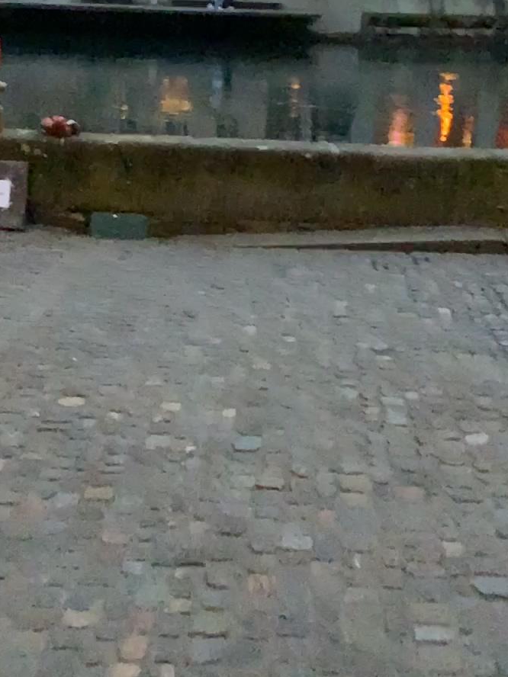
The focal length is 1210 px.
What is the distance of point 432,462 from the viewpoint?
3848 millimetres

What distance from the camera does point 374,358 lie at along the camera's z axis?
493cm

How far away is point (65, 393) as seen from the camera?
444cm

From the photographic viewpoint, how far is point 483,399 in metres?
4.48

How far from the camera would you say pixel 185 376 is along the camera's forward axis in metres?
4.68

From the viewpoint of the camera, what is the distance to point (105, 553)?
3139 millimetres

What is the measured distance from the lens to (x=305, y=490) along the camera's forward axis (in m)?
3.59

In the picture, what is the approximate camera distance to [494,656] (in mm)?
2708
